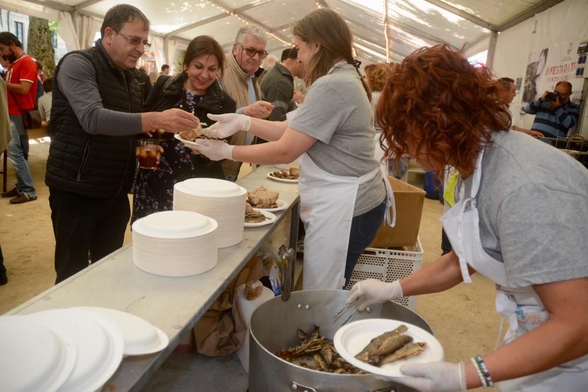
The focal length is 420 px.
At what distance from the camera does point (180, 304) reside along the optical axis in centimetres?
120

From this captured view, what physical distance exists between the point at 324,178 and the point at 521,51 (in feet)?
21.4

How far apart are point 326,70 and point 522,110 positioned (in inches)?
234

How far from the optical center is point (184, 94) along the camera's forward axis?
268 centimetres

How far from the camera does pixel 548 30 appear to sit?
19.9ft

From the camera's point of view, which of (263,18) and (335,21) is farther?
(263,18)

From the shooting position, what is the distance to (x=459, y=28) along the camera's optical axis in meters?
8.45

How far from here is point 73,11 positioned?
832cm

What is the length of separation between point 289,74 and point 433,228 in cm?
307

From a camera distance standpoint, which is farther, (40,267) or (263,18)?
(263,18)

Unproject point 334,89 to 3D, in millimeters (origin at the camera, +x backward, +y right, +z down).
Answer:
(-1877, 183, -479)

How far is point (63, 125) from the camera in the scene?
7.04 feet

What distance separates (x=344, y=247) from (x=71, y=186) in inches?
57.0

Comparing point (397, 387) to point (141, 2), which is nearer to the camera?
point (397, 387)

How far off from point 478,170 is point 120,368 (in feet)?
3.14

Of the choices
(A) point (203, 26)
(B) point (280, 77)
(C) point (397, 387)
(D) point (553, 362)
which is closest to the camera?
(D) point (553, 362)

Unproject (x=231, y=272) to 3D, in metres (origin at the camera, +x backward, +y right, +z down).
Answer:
(-1.45, -0.22, 0.27)

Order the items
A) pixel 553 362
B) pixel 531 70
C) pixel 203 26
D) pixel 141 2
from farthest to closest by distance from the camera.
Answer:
pixel 203 26 > pixel 141 2 > pixel 531 70 > pixel 553 362

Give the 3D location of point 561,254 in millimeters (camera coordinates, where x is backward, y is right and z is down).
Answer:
(-890, 568, 125)

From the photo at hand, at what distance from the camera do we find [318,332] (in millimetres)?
1828

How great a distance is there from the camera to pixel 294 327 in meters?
1.81

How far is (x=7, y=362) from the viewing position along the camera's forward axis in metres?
0.72

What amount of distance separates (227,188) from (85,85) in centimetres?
96
